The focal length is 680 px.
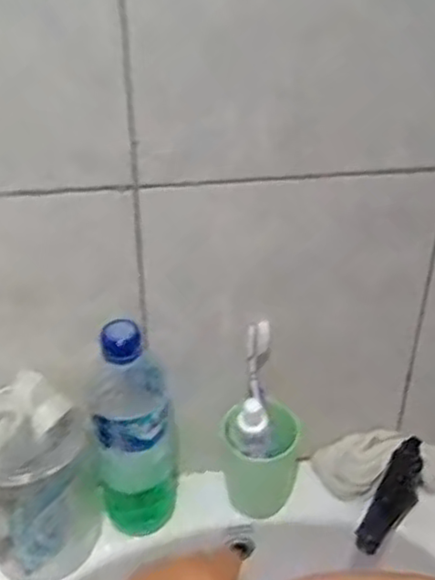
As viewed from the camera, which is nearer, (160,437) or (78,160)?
(78,160)

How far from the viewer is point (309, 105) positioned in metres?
0.47

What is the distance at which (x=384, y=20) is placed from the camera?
0.44m

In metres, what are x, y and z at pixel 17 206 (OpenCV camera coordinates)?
(-0.147, -0.062, 0.498)

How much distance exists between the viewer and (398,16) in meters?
0.45

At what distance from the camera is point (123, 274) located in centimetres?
53.4

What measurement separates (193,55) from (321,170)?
0.432ft

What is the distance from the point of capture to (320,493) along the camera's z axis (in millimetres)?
668

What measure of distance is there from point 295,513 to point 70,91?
1.421 ft

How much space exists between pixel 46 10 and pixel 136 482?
37.5 centimetres

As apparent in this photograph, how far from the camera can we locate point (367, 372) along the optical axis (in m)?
0.65

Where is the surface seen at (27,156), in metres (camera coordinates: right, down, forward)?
(-0.135, -0.095, 0.478)

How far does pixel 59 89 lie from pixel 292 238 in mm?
218

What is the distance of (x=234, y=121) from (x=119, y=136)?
8.3 centimetres

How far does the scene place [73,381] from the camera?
57.1cm

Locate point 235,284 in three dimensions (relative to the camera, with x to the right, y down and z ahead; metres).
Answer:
(0.016, -0.006, 0.578)

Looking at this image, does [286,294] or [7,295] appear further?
[286,294]

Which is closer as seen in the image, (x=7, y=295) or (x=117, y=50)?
(x=117, y=50)

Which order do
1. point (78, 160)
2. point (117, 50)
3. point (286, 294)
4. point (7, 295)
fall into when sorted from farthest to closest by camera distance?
point (286, 294), point (7, 295), point (78, 160), point (117, 50)

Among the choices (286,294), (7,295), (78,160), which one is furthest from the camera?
(286,294)

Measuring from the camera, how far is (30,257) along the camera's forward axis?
52.1 centimetres

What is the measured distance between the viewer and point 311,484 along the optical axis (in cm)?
67.5

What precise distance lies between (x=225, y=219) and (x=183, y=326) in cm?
12.3
